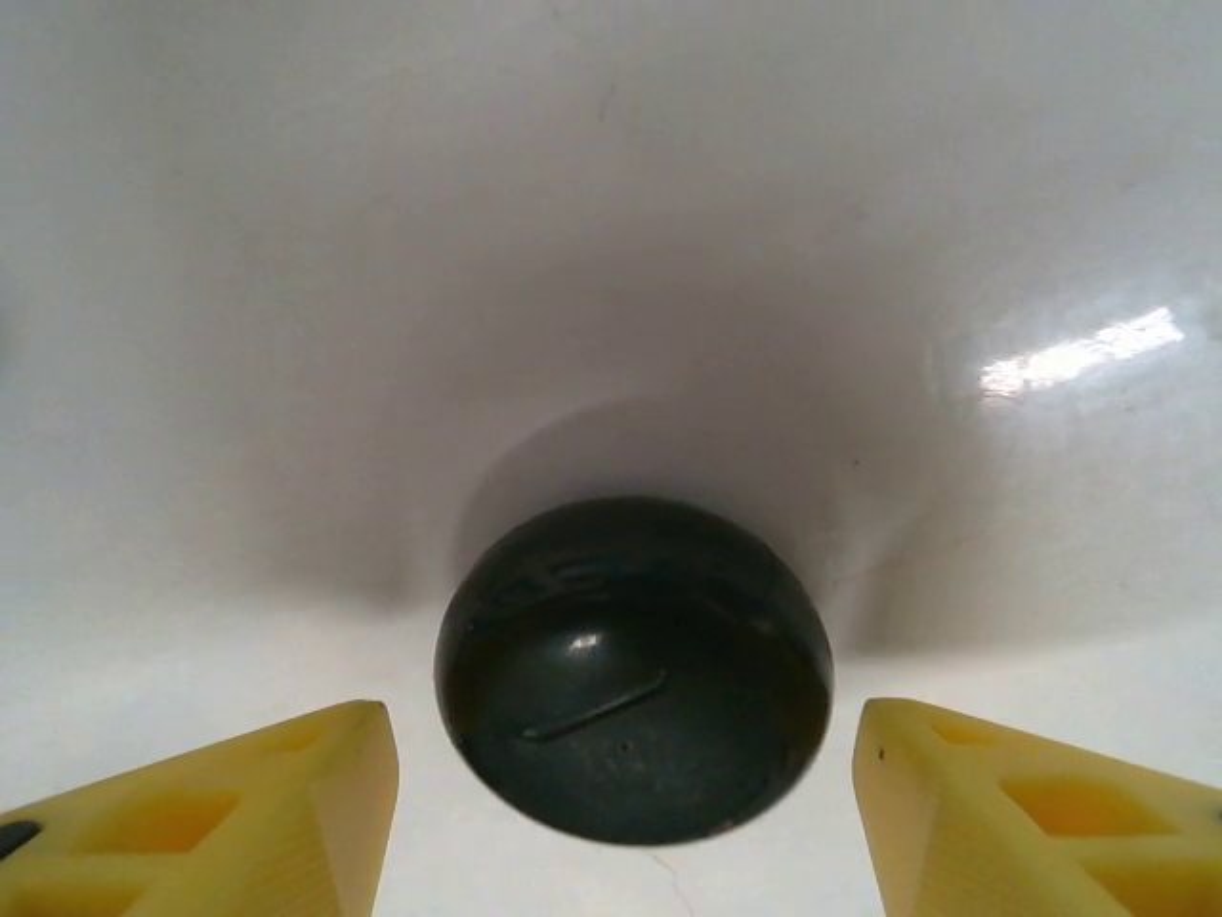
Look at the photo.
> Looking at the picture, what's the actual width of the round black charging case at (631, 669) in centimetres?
Approximately 4.8 cm.
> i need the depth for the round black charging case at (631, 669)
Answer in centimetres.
I'd say 8.3 cm.
